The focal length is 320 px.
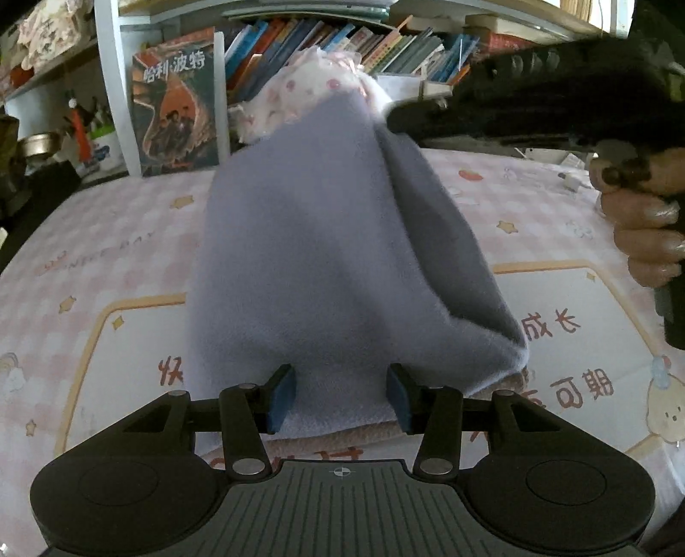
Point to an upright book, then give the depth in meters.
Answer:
[176, 107], 0.383 meters

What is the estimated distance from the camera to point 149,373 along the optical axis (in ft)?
0.63

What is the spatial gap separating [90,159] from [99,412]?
0.60 metres

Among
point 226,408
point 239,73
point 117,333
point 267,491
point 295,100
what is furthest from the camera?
point 239,73

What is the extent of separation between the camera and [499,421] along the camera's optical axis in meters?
0.07

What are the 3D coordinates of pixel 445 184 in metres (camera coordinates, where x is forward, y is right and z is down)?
(0.388, 0.134, -0.146)

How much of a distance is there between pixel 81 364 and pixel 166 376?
9.1 cm

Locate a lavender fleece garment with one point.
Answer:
(308,266)

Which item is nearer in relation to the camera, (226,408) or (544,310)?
(226,408)

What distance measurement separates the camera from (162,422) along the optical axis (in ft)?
0.25

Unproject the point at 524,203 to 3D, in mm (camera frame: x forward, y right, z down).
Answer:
(361, 239, -120)

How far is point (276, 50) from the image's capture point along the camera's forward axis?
1.401 ft

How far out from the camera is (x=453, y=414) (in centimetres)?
8.0

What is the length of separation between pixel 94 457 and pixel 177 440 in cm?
2.3

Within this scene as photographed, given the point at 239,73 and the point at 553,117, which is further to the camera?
the point at 239,73

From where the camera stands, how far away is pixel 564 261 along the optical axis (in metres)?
0.28

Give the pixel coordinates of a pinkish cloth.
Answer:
[343,437]

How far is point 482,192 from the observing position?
0.38 m

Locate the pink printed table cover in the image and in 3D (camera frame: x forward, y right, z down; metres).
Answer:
(107, 240), at (0.317, -0.294, -0.068)

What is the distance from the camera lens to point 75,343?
0.677 feet

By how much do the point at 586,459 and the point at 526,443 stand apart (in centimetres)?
1.6
